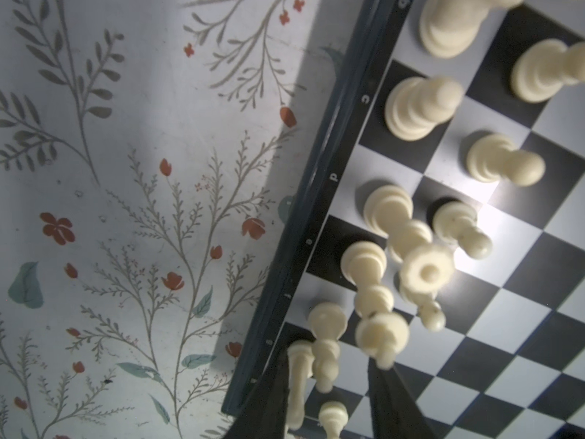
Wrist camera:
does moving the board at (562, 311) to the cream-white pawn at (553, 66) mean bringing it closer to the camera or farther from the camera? Closer
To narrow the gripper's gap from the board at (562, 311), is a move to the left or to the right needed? Right
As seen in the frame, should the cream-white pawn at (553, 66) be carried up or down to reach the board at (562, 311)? Down
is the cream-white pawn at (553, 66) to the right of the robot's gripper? Yes
